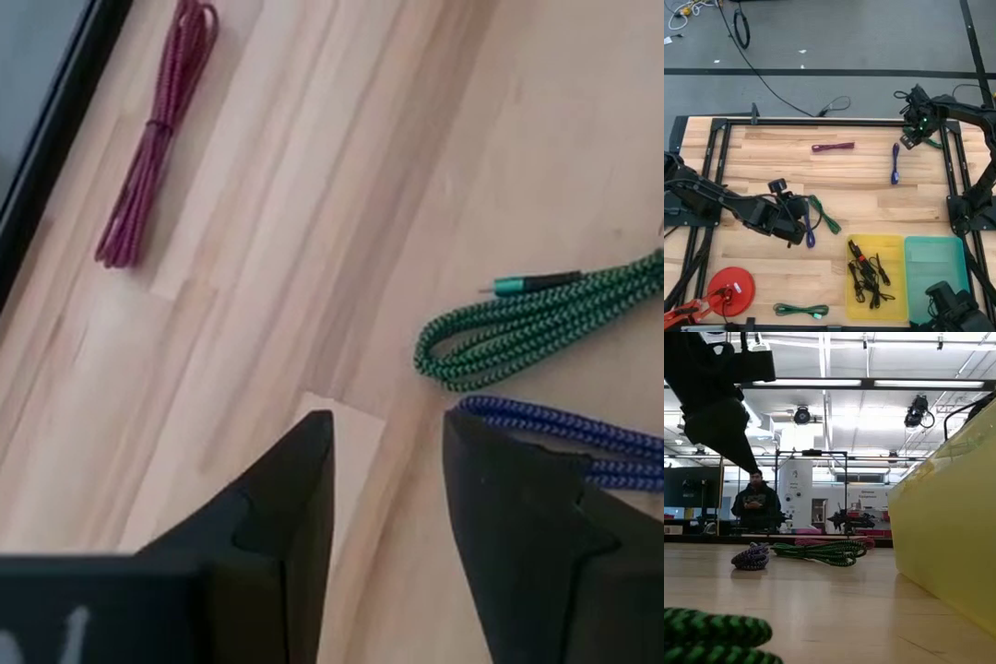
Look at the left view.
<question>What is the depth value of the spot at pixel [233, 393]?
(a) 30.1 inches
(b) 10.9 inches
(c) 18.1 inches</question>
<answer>(b) 10.9 inches</answer>
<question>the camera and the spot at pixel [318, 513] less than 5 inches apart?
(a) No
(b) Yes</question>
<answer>(b) Yes</answer>
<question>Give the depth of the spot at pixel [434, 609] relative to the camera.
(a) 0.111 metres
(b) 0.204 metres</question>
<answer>(b) 0.204 metres</answer>
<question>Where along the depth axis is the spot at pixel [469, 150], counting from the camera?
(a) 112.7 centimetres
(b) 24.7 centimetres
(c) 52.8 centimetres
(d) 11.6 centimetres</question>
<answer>(b) 24.7 centimetres</answer>
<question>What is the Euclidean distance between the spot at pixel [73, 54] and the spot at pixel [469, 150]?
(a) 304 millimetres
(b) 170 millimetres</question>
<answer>(a) 304 millimetres</answer>
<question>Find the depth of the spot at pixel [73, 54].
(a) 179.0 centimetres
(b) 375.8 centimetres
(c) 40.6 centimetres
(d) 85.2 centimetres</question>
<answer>(c) 40.6 centimetres</answer>
